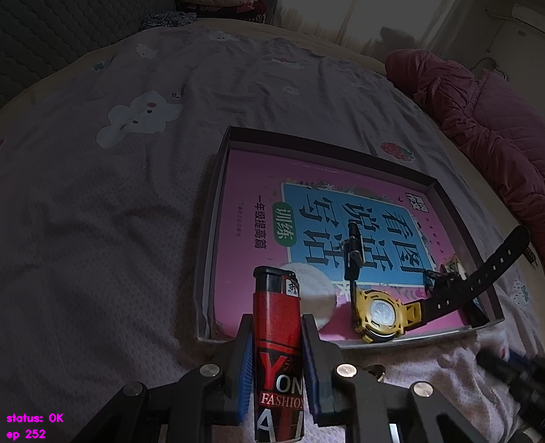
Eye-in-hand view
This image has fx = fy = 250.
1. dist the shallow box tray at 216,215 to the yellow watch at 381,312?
Close to 14.7 cm.
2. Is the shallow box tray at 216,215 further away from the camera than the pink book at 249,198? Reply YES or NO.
NO
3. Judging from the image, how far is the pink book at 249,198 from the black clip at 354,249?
The distance is about 13.3 cm.
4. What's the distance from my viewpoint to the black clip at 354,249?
The camera is 11.7 cm from the black clip at 354,249.
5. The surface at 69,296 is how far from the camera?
13.1 cm.
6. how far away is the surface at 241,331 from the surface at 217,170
They're about 15.3 cm apart.
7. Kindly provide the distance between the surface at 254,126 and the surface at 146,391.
roughly 33.8 cm
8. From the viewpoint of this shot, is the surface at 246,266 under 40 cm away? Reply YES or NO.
YES
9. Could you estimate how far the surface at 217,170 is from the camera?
I'd say 21.5 cm.
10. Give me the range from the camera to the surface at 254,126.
34.0 cm or so.
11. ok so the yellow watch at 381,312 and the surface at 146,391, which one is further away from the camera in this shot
Farther: the yellow watch at 381,312
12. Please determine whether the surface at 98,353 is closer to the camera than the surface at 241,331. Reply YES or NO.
NO
